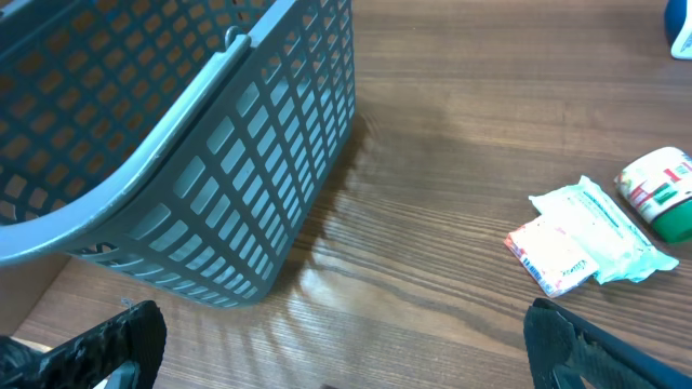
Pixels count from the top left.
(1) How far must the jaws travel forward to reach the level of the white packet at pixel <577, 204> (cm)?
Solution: 26.8cm or so.
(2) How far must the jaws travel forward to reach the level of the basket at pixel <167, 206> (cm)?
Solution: 11.5cm or so.
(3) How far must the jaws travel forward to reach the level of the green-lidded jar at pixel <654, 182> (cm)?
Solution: 26.0cm or so.
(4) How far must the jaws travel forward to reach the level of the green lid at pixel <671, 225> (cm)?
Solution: 23.1cm or so.
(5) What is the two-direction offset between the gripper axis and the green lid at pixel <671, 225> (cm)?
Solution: You'd move 32.8cm right and 10.9cm down.
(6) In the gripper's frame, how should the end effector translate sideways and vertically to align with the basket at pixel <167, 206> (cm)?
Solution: Move 10.8cm left and 2.7cm down.
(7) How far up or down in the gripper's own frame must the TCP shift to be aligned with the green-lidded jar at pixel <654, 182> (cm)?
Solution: The gripper should go 7.4cm down.
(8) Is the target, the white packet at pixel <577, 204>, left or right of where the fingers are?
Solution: Looks like right.
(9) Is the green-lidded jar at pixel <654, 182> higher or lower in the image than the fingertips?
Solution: In the image, the green-lidded jar at pixel <654, 182> appears higher than the fingertips.
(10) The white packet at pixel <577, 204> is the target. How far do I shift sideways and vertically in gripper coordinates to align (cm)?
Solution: It's 25.2cm right and 10.4cm down.
